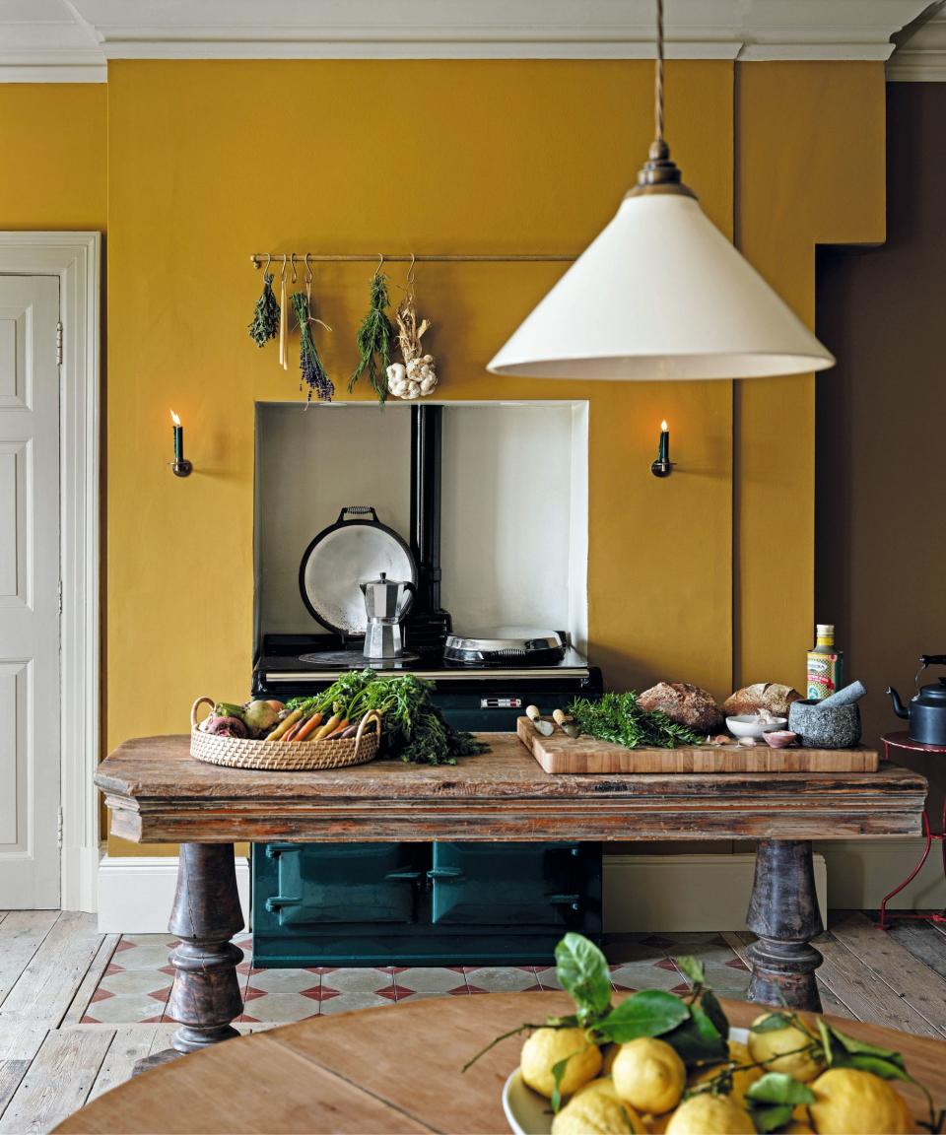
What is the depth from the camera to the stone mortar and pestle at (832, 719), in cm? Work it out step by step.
Edge pixels: (787, 717), (861, 717)
Real size parallel to the image plane ≈ 16.8 cm
Apparent size = 861 - 787 = 74 px
Focal length ≈ 1200 px
Distance = focal length * real size / apparent size = 1200 * 16.8 / 74 = 272.4 cm
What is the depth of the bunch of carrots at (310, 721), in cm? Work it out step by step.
Edge pixels: (265, 737), (355, 728)
Real size parallel to the image plane ≈ 20.6 cm
Apparent size = sqrt((355 - 265)^2 + (737 - 728)^2) = 90 px
Distance = focal length * real size / apparent size = 1200 * 20.6 / 90 = 274.7 cm
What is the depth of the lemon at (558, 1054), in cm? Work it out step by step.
Edge pixels: (519, 1063), (601, 1063)
Real size parallel to the image plane ≈ 8.6 cm
Apparent size = 601 - 519 = 82 px
Distance = focal length * real size / apparent size = 1200 * 8.6 / 82 = 125.9 cm
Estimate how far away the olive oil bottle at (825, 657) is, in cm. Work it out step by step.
Edge pixels: (823, 624), (823, 700)
Real size parallel to the image plane ≈ 18.6 cm
Apparent size = 700 - 624 = 76 px
Distance = focal length * real size / apparent size = 1200 * 18.6 / 76 = 293.7 cm
